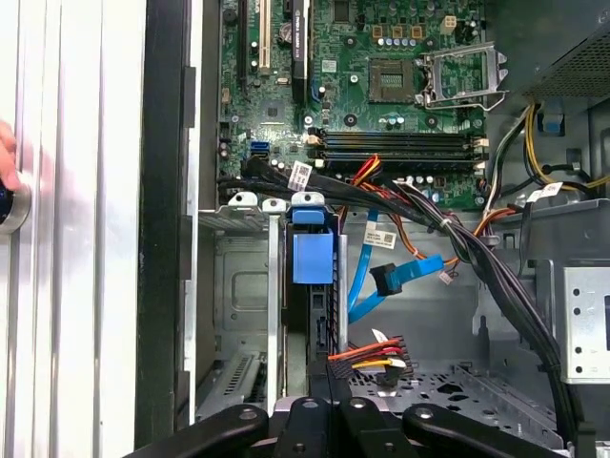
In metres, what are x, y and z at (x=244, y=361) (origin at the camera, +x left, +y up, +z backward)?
(0.049, -0.107, -0.317)

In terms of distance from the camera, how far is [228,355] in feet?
1.137

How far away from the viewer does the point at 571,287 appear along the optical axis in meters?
0.197

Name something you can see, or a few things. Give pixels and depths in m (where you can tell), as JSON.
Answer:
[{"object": "blue cable", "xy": [362, 267]}, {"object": "disk", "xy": [314, 258], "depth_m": 0.199}]

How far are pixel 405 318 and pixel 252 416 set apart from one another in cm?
27.3

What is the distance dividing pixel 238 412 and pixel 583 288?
190mm

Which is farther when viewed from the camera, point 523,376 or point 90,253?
point 90,253

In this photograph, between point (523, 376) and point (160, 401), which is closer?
point (160, 401)

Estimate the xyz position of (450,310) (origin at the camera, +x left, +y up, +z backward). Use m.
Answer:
(-0.139, -0.073, -0.355)

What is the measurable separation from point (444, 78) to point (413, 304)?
21.3 cm

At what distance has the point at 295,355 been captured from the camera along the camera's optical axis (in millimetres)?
201

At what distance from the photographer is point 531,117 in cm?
33.2

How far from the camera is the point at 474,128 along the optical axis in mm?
348

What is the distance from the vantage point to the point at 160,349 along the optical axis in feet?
0.586

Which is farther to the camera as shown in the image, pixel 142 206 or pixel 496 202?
pixel 496 202

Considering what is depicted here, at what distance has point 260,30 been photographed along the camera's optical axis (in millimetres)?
336

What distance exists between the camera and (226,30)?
35.1 cm

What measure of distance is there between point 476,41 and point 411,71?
6.8 centimetres
